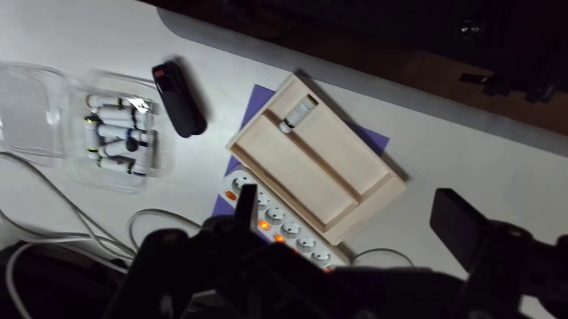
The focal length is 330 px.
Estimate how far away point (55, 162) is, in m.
0.64
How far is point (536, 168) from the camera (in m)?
0.60
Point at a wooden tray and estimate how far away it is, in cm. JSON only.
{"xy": [314, 163], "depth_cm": 60.1}
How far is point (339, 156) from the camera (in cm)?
60.5
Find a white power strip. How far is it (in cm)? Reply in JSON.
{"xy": [282, 227], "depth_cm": 65.3}
